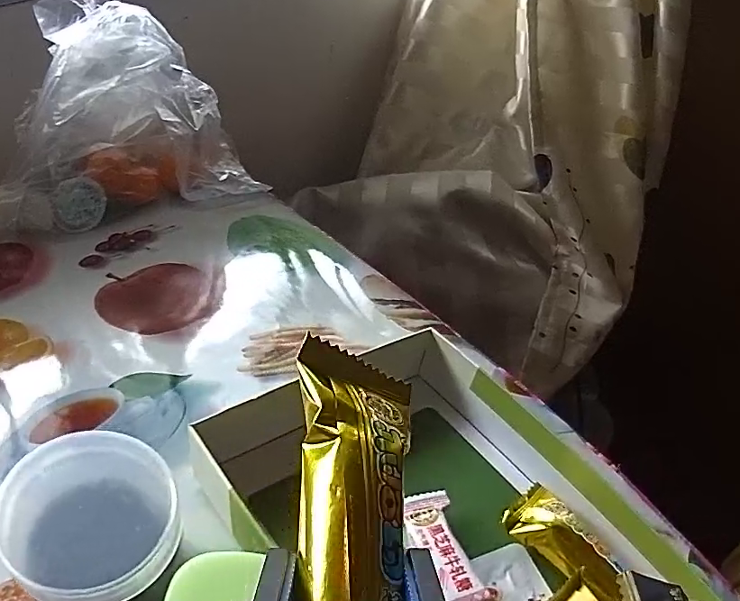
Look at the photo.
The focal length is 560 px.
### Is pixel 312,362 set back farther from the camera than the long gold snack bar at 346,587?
Yep.

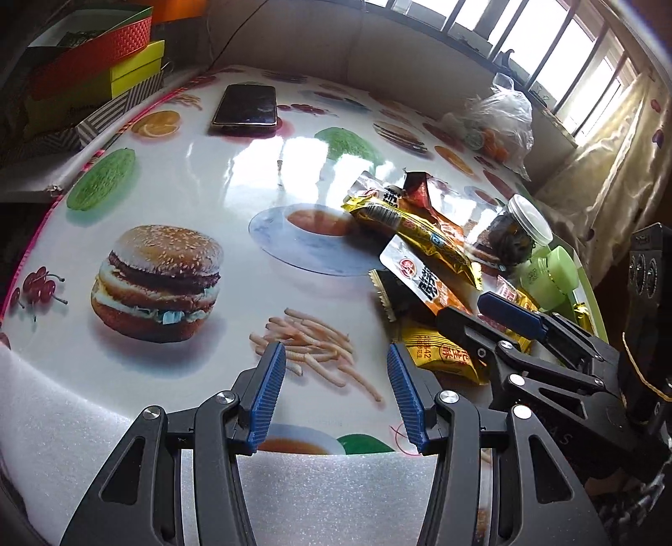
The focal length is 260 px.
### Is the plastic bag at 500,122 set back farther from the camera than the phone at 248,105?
Yep.

